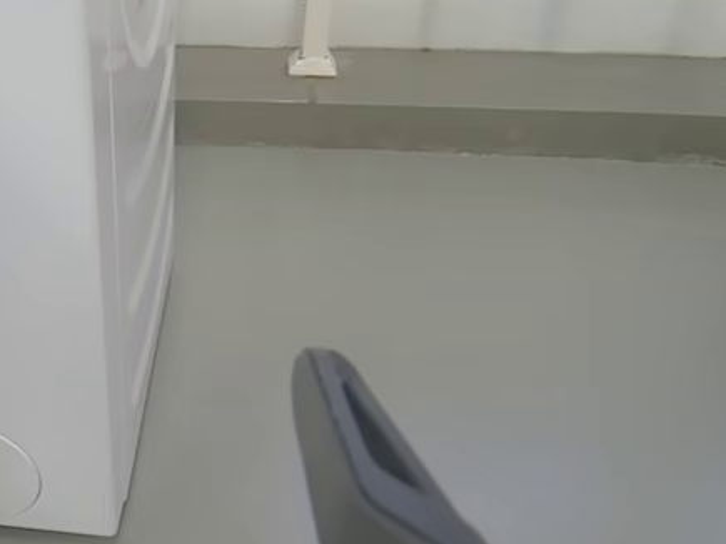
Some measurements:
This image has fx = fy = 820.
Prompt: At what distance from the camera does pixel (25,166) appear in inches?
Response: 15.6 inches

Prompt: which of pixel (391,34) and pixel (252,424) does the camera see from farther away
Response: pixel (391,34)

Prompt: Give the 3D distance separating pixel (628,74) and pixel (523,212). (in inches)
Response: 13.7 inches

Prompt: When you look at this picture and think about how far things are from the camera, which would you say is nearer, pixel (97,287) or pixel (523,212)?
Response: pixel (97,287)

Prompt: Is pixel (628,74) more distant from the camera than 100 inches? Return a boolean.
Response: false

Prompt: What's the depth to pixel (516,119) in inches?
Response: 47.4 inches

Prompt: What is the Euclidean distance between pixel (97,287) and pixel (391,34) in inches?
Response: 37.8 inches

